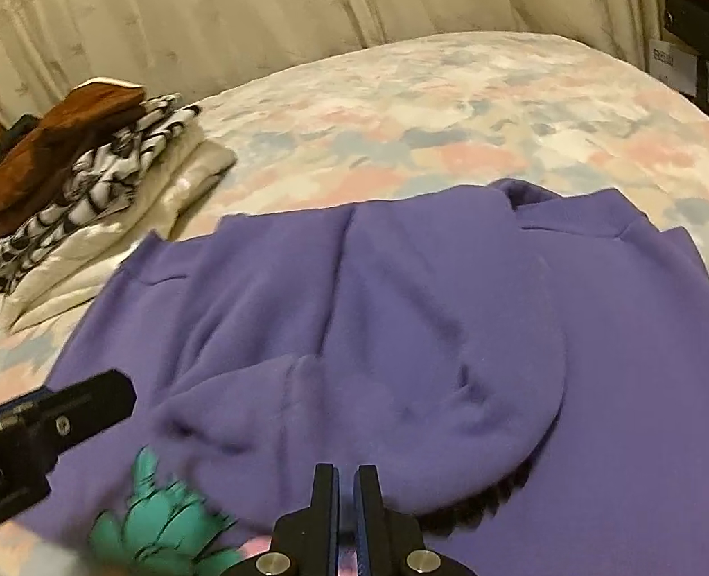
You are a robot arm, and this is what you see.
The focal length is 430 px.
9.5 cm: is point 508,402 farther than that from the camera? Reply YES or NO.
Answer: YES
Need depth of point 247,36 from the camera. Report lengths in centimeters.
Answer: 133.6 cm
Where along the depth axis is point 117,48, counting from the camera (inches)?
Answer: 51.6 in
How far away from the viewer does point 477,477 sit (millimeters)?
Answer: 173 mm
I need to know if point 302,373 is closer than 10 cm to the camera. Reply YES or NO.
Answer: NO
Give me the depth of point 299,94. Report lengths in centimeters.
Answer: 93.3 cm
